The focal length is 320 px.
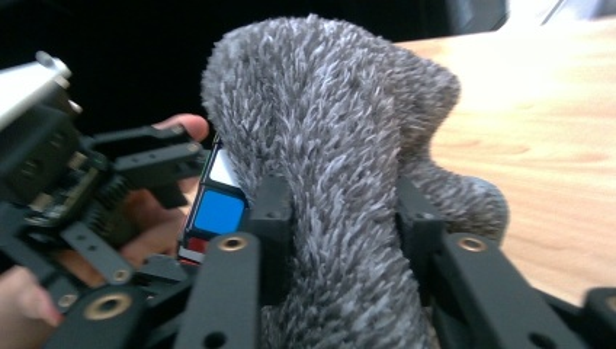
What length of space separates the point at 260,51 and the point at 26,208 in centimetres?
15.0

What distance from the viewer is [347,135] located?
85 mm

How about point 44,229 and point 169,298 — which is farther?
point 44,229

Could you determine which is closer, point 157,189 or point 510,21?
point 157,189

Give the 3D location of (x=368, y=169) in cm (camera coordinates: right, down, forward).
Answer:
(1.6, -0.1, 8.3)

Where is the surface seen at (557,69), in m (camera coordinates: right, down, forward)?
(0.270, -0.114, 0.339)

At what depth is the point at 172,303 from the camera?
67 mm

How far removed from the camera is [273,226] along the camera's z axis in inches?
2.94

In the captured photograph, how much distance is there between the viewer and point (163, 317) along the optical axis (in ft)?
0.218

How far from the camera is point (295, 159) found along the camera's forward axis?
87mm

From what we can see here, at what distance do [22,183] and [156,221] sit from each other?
8.0cm

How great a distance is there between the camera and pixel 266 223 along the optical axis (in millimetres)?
75

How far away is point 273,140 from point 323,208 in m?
0.027

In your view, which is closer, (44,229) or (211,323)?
(211,323)

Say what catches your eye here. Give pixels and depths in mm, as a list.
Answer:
- soft grey fuzzy cloth [342, 146]: 84 mm

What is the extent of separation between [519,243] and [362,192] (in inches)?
7.78

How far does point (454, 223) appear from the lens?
0.406 ft

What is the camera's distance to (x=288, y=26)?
0.315 ft
